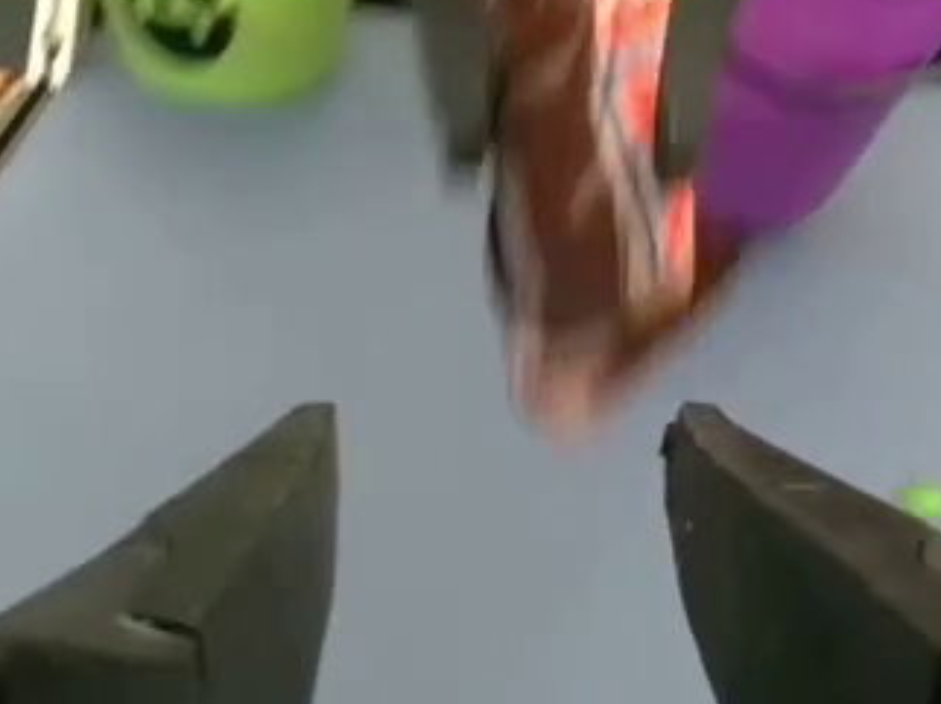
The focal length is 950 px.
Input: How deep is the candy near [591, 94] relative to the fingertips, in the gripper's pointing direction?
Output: About 1.4cm along the axis.
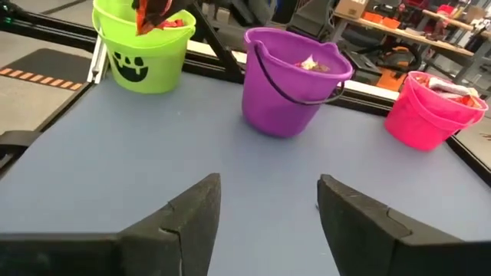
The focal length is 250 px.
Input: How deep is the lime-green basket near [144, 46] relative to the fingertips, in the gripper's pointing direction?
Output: About 27.6cm along the axis.
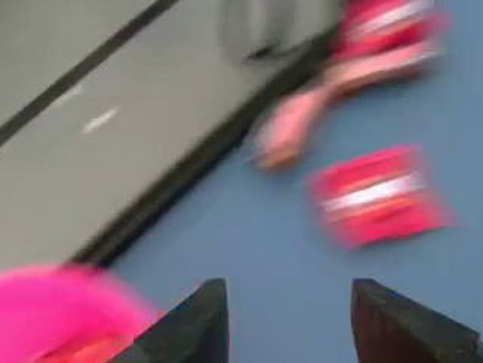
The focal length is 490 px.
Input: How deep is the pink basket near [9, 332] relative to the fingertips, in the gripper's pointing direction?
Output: About 15.3cm along the axis.
